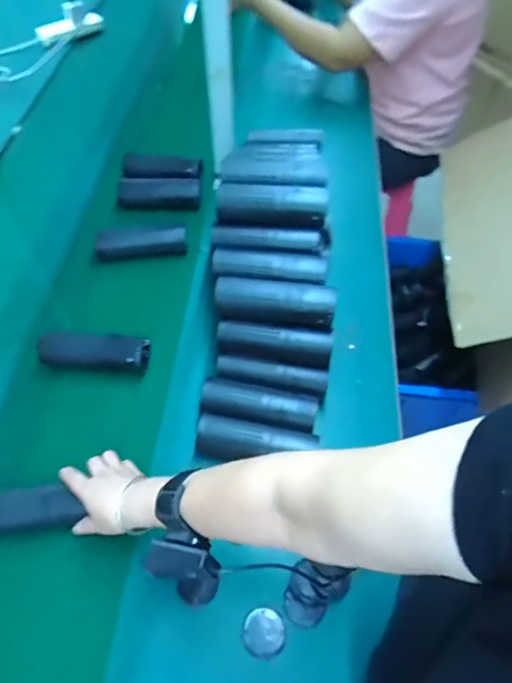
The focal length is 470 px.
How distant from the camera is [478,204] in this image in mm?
1022

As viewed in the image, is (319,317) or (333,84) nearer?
(319,317)

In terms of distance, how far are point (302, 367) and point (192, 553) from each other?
31.3 cm

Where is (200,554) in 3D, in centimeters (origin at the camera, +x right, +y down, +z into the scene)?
(-5.0, 19.1, 41.9)

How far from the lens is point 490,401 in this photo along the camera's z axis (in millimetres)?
1115

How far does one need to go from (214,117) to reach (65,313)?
45.7 centimetres

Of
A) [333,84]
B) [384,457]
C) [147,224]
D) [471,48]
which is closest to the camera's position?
[384,457]

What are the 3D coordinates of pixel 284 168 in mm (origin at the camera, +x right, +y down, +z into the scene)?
(42, -254, 687)

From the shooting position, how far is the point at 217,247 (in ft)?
2.255

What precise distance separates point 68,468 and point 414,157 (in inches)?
52.65

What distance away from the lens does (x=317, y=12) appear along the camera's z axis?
151.4 cm

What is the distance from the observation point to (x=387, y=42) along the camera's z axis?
4.029 ft

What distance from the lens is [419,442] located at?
0.306 meters

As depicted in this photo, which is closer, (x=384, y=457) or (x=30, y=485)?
(x=384, y=457)

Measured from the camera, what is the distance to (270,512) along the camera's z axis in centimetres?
36.9

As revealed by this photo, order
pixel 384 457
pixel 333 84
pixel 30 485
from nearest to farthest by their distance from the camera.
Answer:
pixel 384 457, pixel 30 485, pixel 333 84

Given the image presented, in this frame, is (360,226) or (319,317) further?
(360,226)

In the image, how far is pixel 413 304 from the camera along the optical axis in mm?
1395

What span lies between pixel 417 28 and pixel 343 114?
0.251 meters

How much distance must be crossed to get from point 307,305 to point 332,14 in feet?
4.285

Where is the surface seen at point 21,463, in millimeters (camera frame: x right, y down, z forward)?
(-301, 157, 596)

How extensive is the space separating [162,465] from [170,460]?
0.58 inches

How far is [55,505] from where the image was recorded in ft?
1.932
